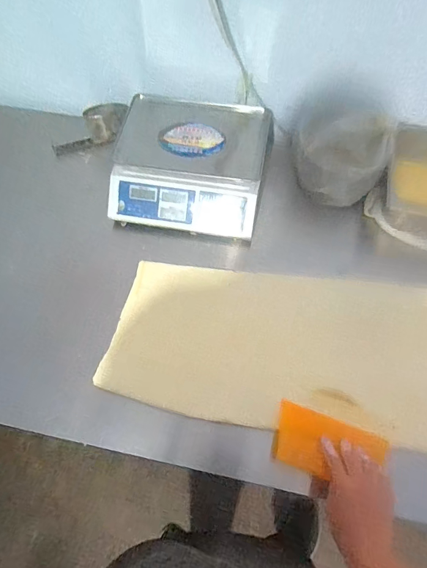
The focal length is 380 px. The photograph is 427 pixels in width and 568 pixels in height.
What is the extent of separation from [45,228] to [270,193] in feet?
2.034

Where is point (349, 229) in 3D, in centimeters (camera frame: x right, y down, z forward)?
(34.0, -13.7, 95.2)

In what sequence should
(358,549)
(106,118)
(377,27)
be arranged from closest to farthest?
(358,549) → (377,27) → (106,118)

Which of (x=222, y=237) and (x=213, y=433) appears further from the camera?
(x=213, y=433)

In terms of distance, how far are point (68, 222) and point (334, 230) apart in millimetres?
717

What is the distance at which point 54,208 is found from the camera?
1045mm

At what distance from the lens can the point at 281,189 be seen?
3.239ft

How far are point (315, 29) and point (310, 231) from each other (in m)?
0.454

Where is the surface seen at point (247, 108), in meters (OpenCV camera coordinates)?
(0.082, -0.427, 0.921)

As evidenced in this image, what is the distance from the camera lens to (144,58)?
0.922 m

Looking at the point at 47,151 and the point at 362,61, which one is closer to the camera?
the point at 362,61

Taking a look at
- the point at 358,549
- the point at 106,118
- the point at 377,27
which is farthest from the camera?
the point at 106,118

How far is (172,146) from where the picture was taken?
2.885 feet

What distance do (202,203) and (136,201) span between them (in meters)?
0.152

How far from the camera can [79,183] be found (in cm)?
104.0

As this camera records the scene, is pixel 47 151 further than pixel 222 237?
Yes

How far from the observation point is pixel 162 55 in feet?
3.025

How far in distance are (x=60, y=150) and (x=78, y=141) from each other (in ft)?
0.174

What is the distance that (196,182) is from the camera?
84.3cm

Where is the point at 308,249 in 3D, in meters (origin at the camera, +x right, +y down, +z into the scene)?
(0.251, -0.092, 1.007)

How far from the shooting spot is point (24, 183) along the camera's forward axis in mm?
1012

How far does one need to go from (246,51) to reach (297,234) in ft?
1.457

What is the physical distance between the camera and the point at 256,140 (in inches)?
37.08
